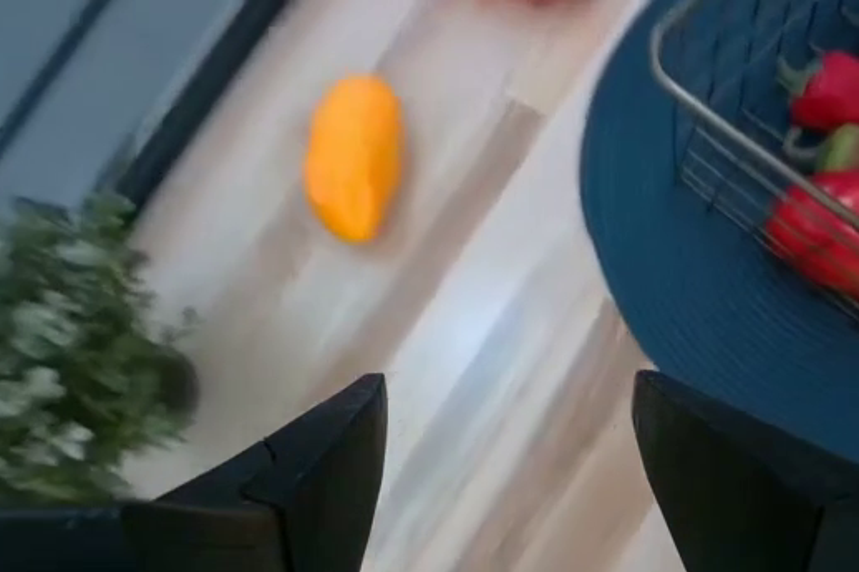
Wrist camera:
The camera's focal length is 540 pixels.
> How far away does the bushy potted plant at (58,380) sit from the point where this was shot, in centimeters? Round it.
20 centimeters
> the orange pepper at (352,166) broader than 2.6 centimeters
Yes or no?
yes
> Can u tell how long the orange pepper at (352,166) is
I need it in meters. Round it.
0.11 meters
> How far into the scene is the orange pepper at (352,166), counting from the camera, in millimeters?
322 millimeters
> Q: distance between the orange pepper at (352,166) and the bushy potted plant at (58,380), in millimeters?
185 millimeters
